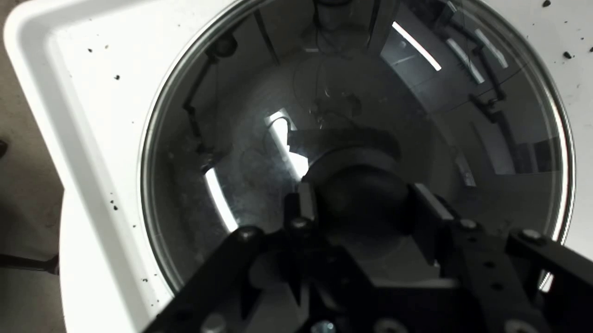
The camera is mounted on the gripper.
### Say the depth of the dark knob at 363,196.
It's roughly 15.2 cm from the lens.

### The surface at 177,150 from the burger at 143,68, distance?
I'd need a view that shows the burger, and this one doesn't.

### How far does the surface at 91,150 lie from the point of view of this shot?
I'd estimate 31.2 cm.

